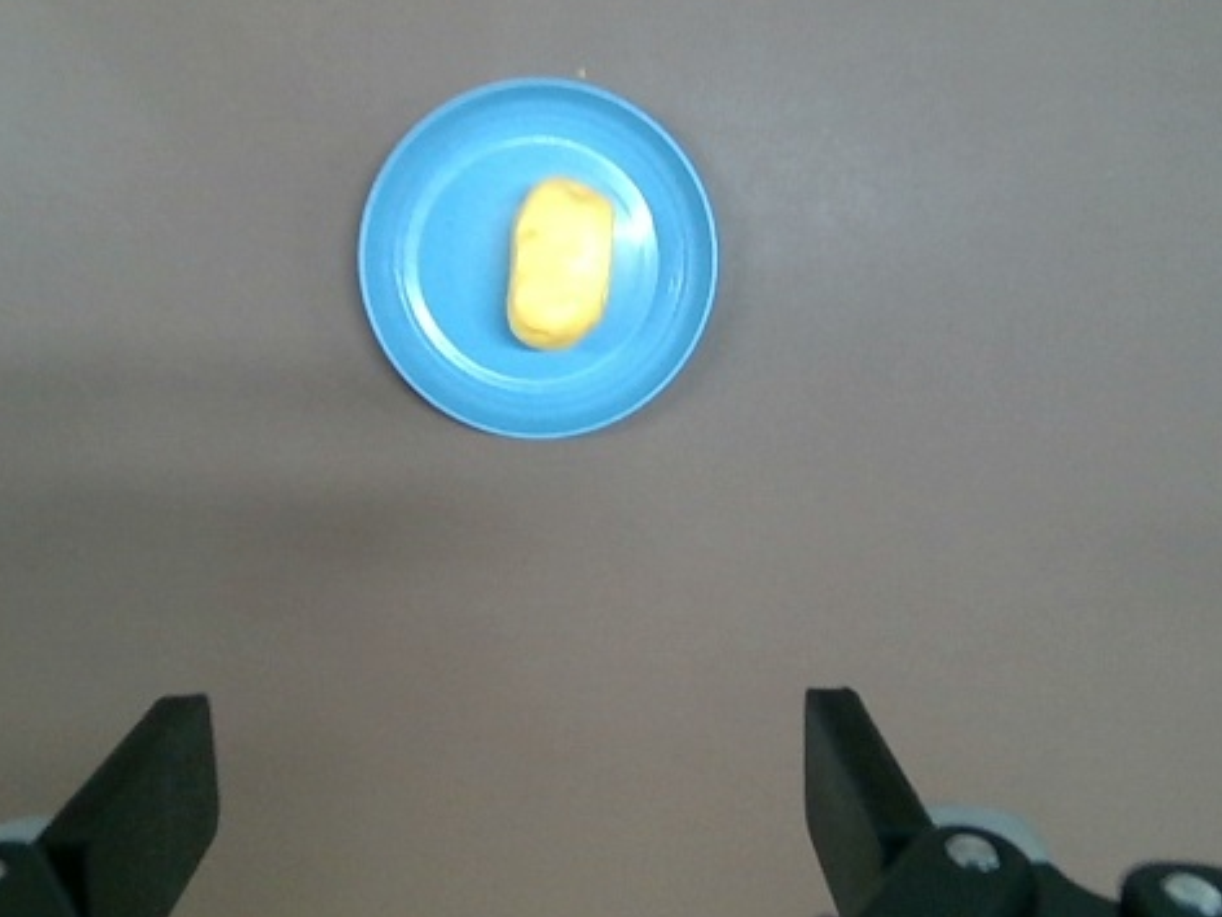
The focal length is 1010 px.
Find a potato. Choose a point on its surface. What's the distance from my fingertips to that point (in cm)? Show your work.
Where the fingertips would meet: at (509, 708), depth ≈ 16.4 cm
Potato: at (557, 262), depth ≈ 52.1 cm
Ahead = object depth − fingertip depth = 52.1 − 16.4 = 35.7 cm
Right of the fingertips ≈ 0.2 cm
Down from the fingertips ≈ -10.1 cm
Straight-line distance = √(ahead² + right² + down²) = √(35.7² + 0.2² + (-10.1)²) = 37.1 cm
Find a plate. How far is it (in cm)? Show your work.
Position in the image: (420, 273)
Opposite edges: (358, 260), (718, 260)
Size in the image = 718 − 358 = 360 px
Actual size ≈ 19.8 cm
Depth = focal length × actual size / size in the image = 1010 × 19.8 / 360 = 55.5 cm
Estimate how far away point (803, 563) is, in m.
0.591
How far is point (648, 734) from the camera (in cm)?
59.5
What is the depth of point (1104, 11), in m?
0.573
